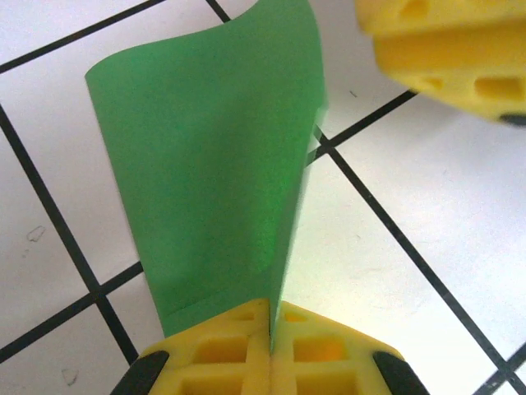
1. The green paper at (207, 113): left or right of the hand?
left
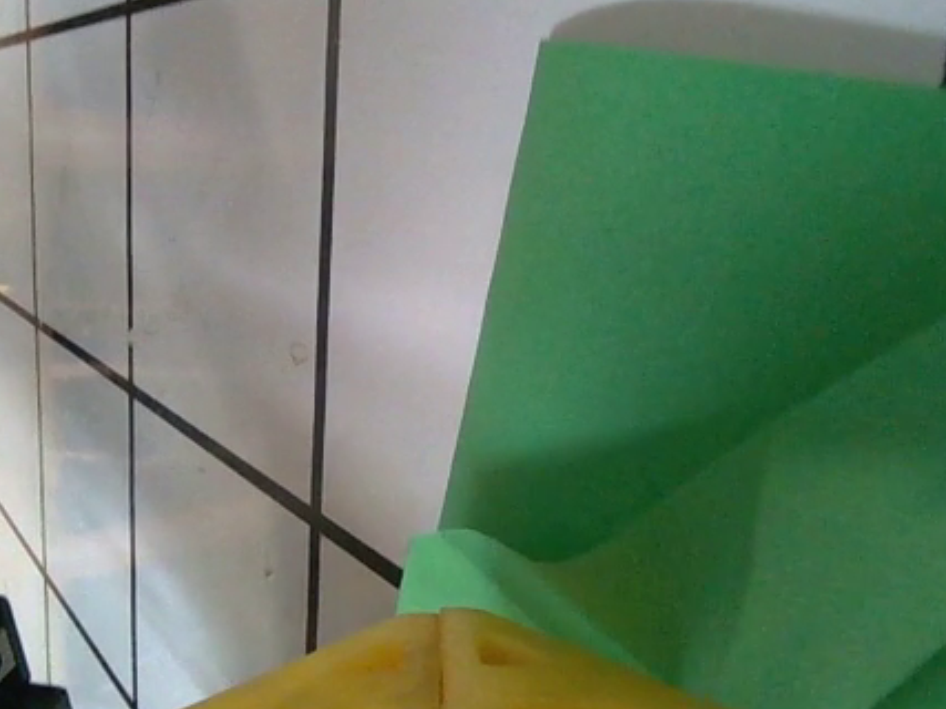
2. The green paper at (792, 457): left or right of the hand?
right
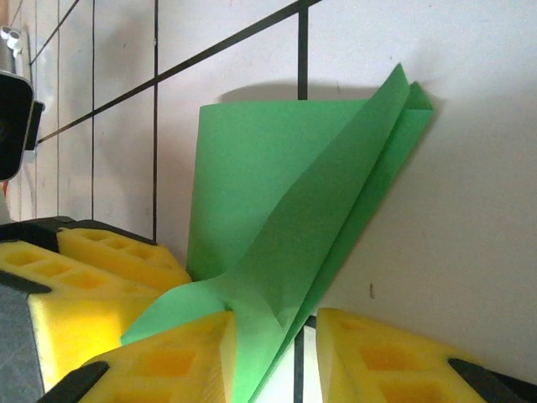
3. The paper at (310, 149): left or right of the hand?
right
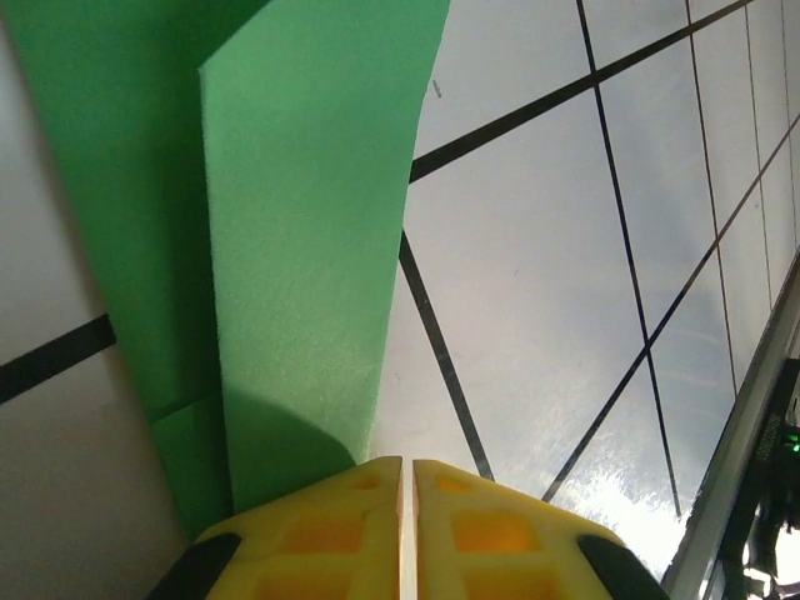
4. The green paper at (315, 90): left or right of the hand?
left
